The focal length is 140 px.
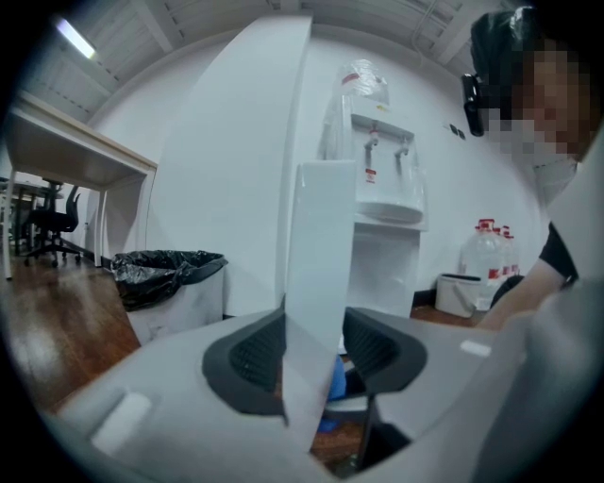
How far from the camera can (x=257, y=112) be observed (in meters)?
0.38

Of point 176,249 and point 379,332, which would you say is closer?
point 379,332

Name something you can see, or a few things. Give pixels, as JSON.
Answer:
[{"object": "water bottles", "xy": [487, 247]}]

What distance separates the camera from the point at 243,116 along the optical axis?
1.229 ft

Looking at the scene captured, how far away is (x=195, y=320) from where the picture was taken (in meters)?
0.21

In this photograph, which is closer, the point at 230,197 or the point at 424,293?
the point at 230,197

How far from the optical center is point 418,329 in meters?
0.05

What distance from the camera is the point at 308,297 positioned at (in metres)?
0.09

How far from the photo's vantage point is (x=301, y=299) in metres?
0.09

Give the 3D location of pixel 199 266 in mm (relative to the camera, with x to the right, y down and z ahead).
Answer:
(-297, 74, 335)

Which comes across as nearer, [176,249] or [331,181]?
[331,181]

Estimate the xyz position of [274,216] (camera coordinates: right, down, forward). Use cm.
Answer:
(-9.1, -6.4, 38.1)

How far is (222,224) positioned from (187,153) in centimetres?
31.2

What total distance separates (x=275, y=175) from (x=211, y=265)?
286 mm

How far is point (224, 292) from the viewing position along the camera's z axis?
36.2cm

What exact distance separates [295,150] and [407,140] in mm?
481

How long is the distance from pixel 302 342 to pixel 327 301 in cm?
3.7

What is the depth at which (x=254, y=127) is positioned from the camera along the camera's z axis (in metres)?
0.38
